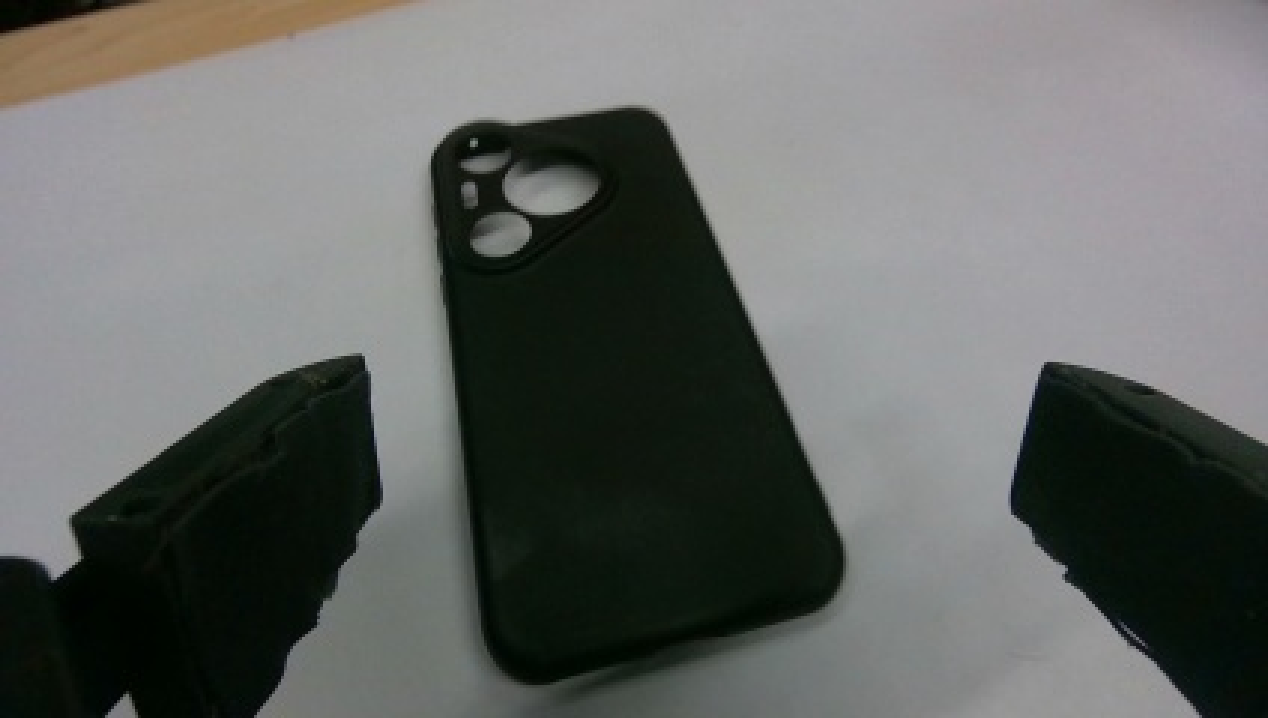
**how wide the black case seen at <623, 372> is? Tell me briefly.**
Roughly 7.5 cm.

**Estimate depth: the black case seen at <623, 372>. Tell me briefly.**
15.9 cm.

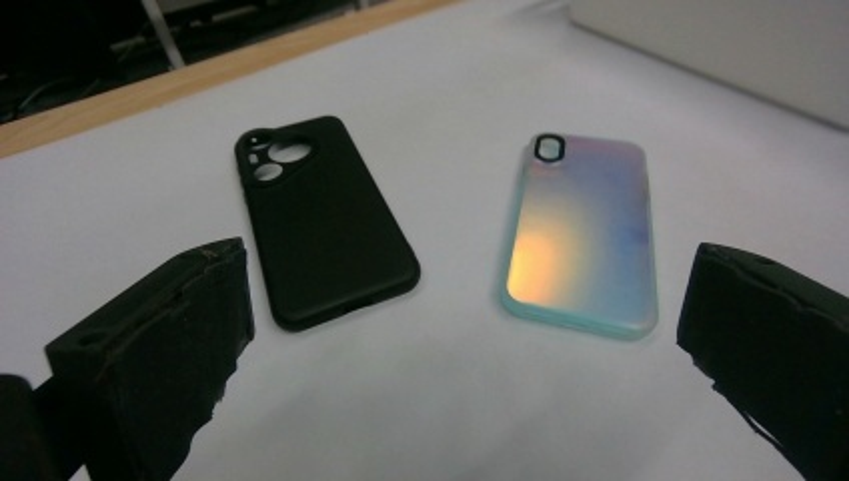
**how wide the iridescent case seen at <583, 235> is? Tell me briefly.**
Roughly 7.8 cm.

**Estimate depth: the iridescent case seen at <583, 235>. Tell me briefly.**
24.7 cm.

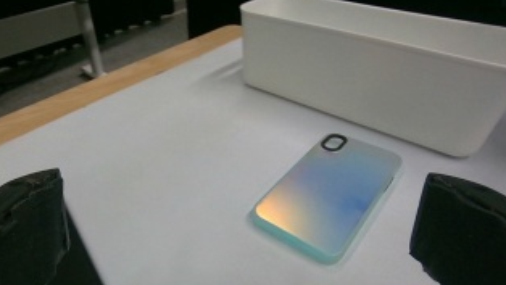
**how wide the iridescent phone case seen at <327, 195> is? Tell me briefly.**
Roughly 7.6 cm.

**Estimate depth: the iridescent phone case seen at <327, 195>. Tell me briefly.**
28.8 cm.

